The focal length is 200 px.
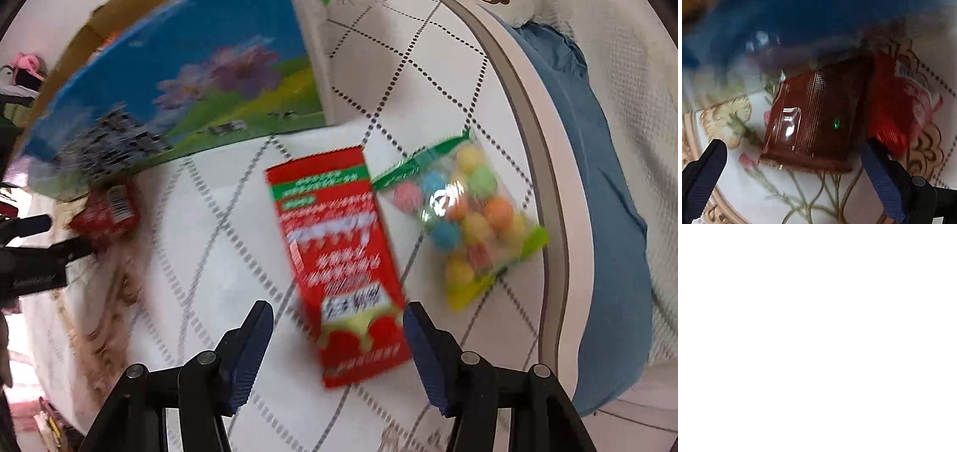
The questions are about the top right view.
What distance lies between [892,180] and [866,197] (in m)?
0.049

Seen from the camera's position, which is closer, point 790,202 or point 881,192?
point 881,192

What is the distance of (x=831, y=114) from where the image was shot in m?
0.108

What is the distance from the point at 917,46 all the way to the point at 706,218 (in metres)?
0.211

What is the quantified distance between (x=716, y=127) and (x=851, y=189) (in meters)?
0.102

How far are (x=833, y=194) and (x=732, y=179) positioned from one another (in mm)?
71

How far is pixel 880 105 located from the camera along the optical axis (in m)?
0.105

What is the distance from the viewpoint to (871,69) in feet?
0.356

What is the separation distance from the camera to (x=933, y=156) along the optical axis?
0.375 ft

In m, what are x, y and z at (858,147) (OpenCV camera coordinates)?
(0.024, 0.022, 0.117)

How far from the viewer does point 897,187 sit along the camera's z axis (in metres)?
0.076

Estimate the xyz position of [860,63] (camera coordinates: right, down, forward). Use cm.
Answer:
(2.4, -2.7, 10.8)

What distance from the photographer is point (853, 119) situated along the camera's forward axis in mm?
110

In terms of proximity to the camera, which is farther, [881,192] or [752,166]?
[752,166]

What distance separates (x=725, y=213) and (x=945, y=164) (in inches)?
6.60

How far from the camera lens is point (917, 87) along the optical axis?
10.9 cm

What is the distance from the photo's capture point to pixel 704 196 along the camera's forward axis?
3.03 inches

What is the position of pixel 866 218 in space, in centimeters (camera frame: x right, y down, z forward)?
(3.5, 7.6, 12.2)

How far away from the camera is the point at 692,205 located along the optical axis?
64mm

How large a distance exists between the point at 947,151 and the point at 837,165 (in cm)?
7.7

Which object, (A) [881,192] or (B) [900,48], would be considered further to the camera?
(B) [900,48]
